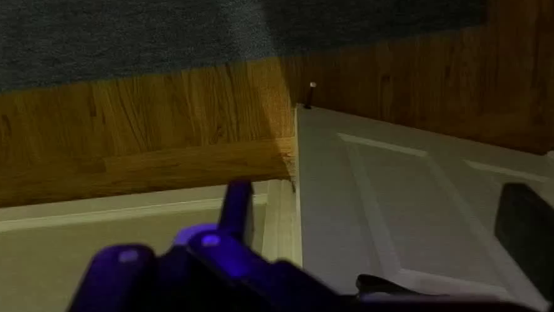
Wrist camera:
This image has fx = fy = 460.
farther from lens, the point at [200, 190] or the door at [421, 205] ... the point at [200, 190]
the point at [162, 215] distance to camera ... 147 cm
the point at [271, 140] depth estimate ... 146 cm
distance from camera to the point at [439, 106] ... 138 cm
